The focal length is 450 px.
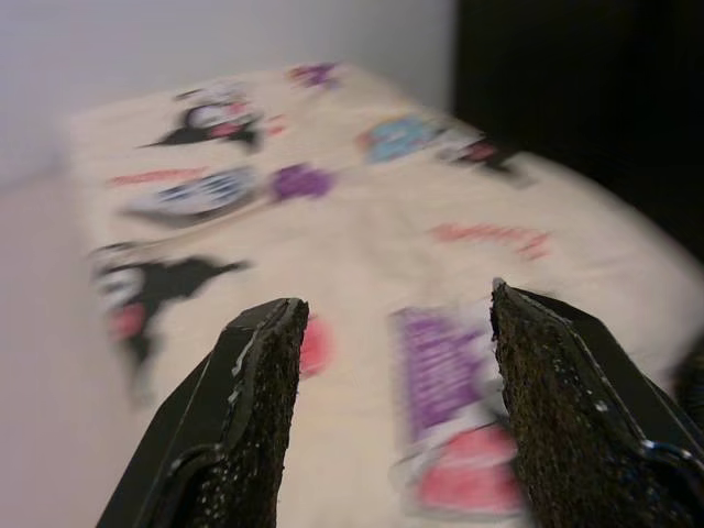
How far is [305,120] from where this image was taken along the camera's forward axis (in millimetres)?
829

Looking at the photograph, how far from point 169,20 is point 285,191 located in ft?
1.522

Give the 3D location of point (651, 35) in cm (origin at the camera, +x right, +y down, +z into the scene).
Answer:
(56.5, -43.3, 85.6)

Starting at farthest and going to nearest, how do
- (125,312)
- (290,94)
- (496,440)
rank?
1. (290,94)
2. (125,312)
3. (496,440)

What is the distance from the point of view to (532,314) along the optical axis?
0.284ft

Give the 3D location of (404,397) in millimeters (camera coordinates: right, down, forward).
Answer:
(44, 123, 410)

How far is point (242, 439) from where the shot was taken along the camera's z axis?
0.065 m

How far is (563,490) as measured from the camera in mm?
72

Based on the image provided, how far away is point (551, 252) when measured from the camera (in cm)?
54.2

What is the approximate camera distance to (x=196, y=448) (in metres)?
0.060

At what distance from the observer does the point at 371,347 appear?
451mm

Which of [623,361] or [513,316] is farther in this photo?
[513,316]

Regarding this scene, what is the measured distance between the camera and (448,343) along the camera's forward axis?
0.446 m

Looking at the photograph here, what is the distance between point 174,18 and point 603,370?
988 millimetres

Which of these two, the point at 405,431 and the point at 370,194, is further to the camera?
the point at 370,194

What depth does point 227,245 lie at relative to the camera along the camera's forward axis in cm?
59.0

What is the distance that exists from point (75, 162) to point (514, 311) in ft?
3.021

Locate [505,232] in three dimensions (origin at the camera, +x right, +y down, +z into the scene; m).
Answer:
(0.191, -0.038, 0.573)

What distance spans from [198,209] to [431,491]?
1.567 ft

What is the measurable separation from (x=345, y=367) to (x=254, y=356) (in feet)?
1.219

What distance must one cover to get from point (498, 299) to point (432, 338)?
0.350 meters

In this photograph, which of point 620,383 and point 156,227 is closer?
point 620,383

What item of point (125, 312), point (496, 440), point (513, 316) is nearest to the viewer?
point (513, 316)
